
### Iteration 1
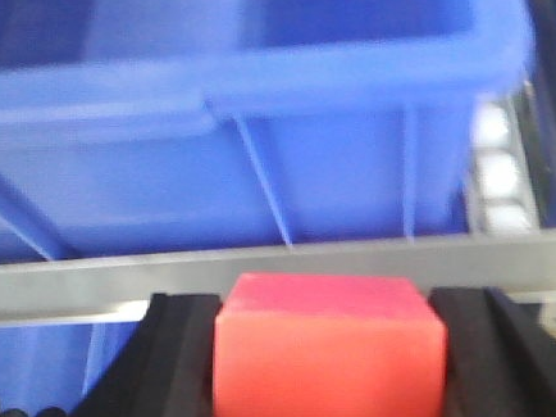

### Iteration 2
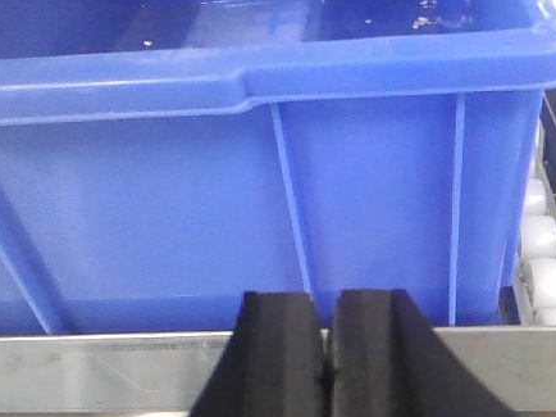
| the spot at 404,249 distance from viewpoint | 283 millimetres |
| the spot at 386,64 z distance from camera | 207 millimetres |
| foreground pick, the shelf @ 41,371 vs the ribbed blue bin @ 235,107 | the ribbed blue bin |
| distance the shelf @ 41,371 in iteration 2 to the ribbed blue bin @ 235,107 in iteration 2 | 210 millimetres |
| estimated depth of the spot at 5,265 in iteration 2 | 306 millimetres |
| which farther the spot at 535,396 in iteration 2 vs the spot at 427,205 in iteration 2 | the spot at 535,396 in iteration 2 |
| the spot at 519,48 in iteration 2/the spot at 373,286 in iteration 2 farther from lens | the spot at 373,286 in iteration 2 |
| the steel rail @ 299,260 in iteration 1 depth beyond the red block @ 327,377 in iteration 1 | 263 millimetres |
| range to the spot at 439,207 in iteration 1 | 336 millimetres |
